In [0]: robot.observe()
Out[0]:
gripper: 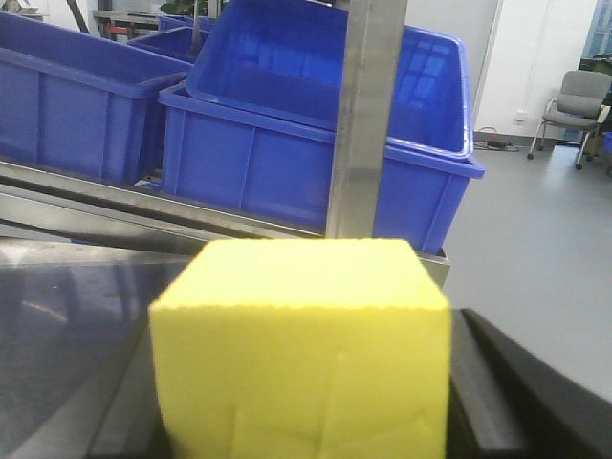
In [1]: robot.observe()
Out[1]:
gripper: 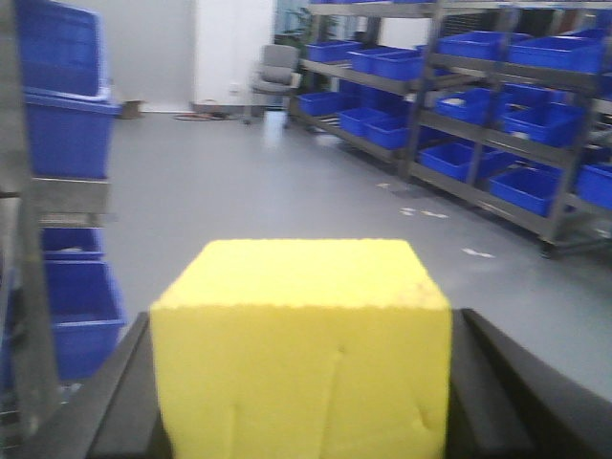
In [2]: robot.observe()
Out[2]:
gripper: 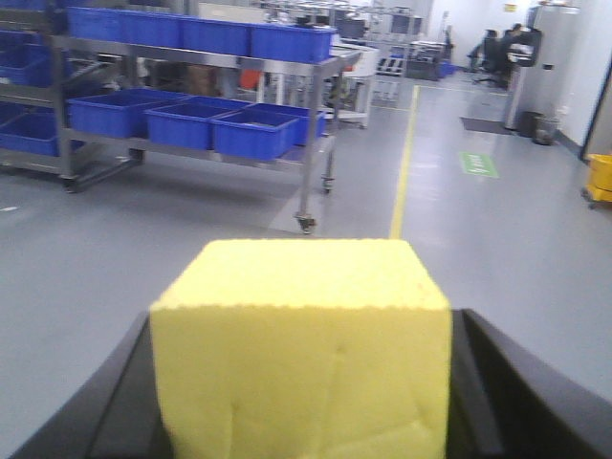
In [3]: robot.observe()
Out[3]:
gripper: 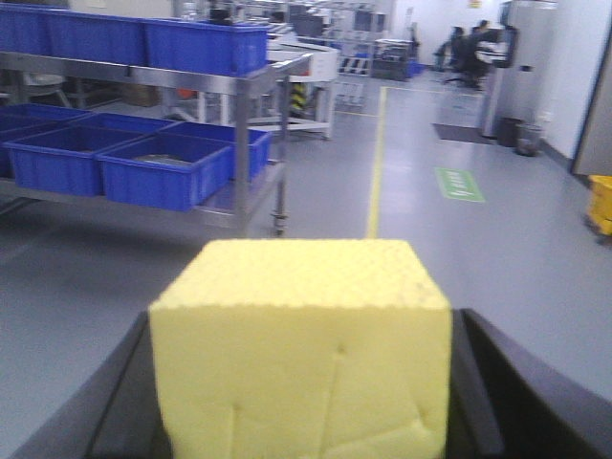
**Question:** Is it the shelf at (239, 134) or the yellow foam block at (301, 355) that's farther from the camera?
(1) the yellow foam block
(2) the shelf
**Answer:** (2)

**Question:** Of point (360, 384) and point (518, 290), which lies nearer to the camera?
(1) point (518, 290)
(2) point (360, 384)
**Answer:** (2)

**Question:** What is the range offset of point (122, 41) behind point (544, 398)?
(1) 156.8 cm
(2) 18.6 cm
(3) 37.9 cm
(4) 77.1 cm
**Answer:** (1)

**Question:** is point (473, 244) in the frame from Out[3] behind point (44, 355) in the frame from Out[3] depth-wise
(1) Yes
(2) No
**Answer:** (1)

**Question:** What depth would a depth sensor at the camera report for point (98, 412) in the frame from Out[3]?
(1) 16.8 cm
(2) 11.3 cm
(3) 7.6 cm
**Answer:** (3)

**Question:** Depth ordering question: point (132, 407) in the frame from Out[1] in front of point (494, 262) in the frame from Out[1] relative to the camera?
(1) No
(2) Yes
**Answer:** (2)

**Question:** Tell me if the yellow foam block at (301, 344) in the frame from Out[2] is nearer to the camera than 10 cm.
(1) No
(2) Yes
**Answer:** (2)

